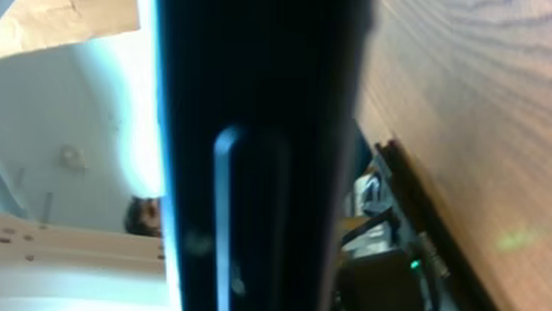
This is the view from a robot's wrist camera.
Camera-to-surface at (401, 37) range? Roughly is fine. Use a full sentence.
In camera coordinates, the surface at (401, 37) has a depth of 42 cm.
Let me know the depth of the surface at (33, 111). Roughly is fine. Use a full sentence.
The surface at (33, 111) appears at a camera distance of 366 cm.
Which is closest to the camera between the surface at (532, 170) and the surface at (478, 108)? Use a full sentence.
In this photo, of the surface at (532, 170) and the surface at (478, 108), the one closer to the camera is the surface at (532, 170).
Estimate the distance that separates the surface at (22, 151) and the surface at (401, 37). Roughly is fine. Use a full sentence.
The estimated distance from the surface at (401, 37) to the surface at (22, 151) is 391 cm.
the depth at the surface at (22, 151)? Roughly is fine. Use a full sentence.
In camera coordinates, the surface at (22, 151) has a depth of 375 cm.
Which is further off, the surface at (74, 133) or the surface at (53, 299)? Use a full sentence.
Of the surface at (74, 133) and the surface at (53, 299), the camera is farther from the surface at (74, 133).
